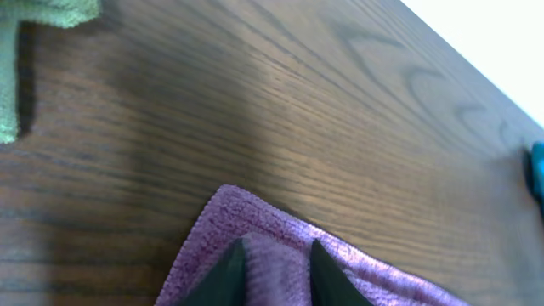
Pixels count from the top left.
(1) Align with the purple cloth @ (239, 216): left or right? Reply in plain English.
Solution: With respect to the fingers, the purple cloth @ (239, 216) is located on the left.
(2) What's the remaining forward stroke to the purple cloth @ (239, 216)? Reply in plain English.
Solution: For the fingertips to be even with the purple cloth @ (239, 216), the arm must advance 37 millimetres.
